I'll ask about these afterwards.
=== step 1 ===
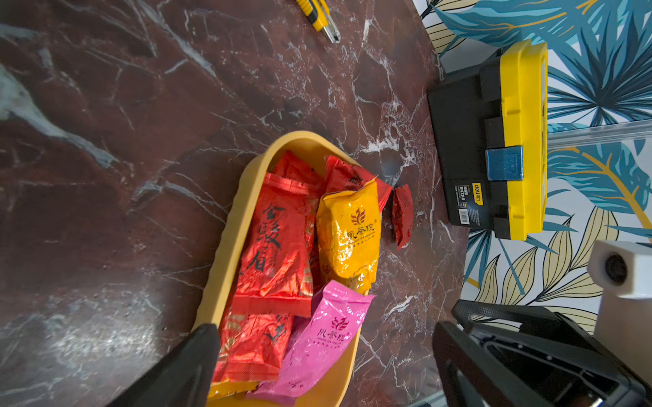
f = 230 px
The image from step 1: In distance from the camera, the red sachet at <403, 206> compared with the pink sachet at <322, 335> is farther.
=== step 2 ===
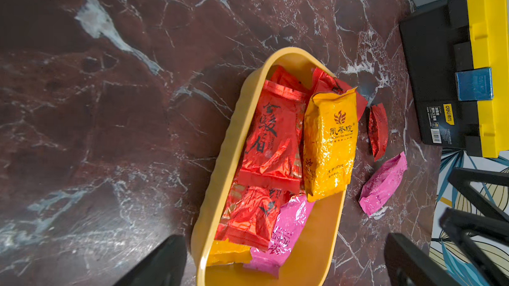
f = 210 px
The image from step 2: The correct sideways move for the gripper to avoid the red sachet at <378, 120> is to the left.
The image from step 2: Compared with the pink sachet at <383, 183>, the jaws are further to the left in the image.
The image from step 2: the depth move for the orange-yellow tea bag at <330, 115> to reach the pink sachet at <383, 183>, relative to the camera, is farther
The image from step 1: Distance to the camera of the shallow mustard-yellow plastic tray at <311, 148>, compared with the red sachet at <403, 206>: closer.
